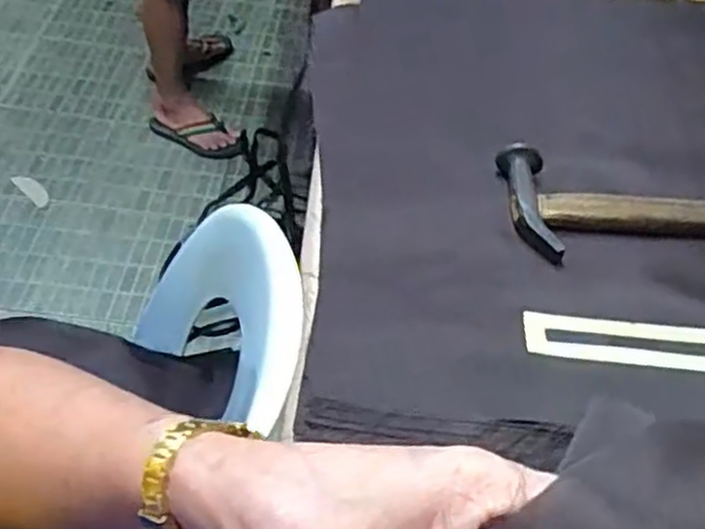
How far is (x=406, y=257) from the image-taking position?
1.950 feet

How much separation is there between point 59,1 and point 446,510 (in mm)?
2506

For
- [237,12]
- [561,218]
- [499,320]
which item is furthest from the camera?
[237,12]

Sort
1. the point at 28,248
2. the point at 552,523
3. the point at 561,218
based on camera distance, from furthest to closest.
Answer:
the point at 28,248 → the point at 561,218 → the point at 552,523

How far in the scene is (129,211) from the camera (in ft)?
5.875

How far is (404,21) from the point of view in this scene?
86.4 centimetres

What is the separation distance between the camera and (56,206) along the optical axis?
1769 millimetres

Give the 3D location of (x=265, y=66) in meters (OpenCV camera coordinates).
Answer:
(-0.249, -0.566, 2.169)

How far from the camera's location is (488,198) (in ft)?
2.119

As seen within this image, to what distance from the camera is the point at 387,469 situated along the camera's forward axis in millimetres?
225

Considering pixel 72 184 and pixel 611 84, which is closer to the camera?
pixel 611 84

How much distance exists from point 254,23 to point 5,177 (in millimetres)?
997

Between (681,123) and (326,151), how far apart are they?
355 millimetres

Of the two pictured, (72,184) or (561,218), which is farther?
(72,184)

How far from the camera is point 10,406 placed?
0.329 metres

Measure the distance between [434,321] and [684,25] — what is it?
0.547 metres

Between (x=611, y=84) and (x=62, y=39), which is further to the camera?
(x=62, y=39)

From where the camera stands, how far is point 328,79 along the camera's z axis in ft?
2.640

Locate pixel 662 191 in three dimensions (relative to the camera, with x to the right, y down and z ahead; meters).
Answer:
(0.274, -0.064, 0.660)

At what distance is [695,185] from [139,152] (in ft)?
4.959

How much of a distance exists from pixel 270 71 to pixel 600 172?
1.622 meters

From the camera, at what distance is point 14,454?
318 mm

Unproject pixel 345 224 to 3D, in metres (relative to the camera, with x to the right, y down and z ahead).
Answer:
(-0.006, -0.033, 0.620)
